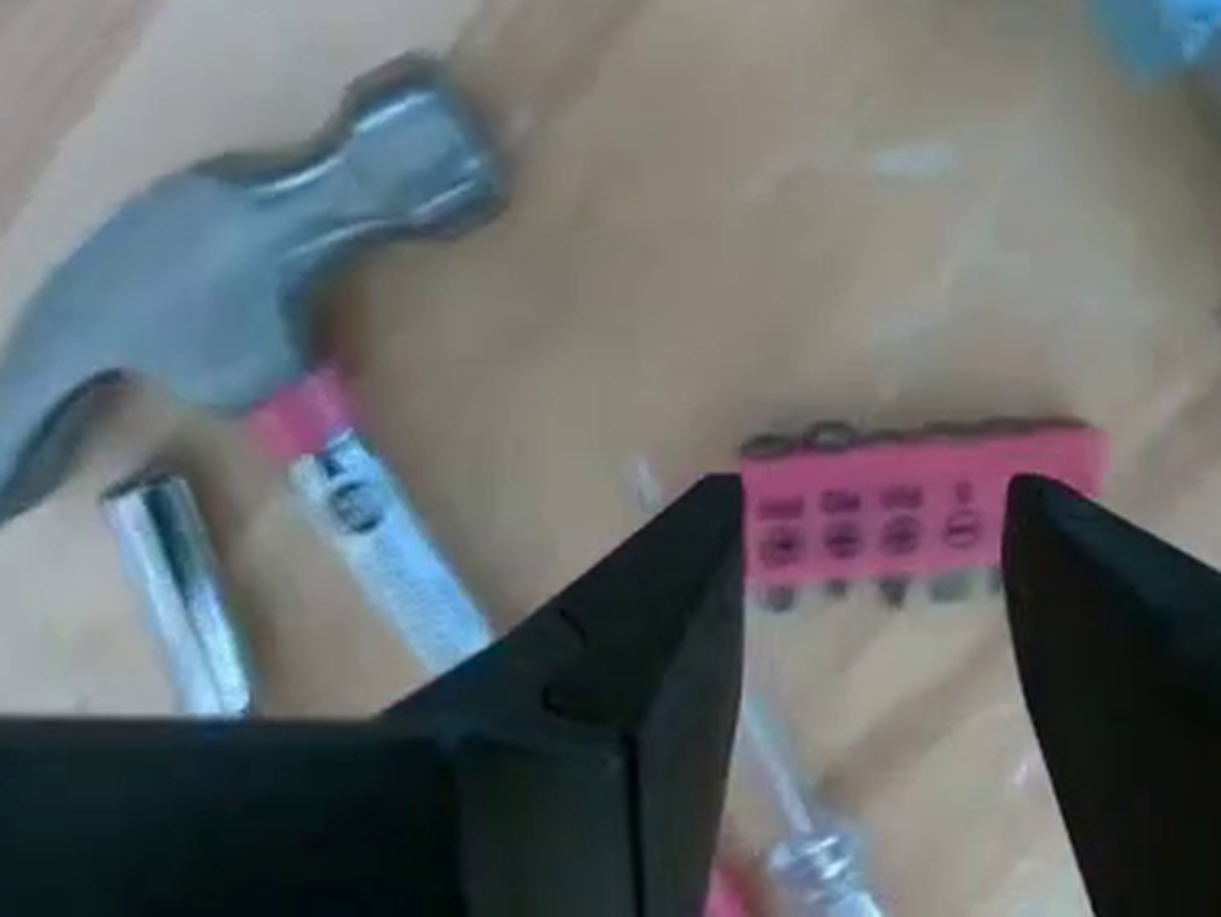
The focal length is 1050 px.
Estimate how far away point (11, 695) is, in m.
0.136
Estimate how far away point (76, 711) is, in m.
0.138
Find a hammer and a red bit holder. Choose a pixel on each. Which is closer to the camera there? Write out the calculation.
Hammer: pixel (170, 306), depth ≈ 11.4 cm
Red bit holder: pixel (876, 503), depth ≈ 13.9 cm
Depths: 11.4 < 13.9
Closer: hammer
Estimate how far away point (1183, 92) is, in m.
0.141
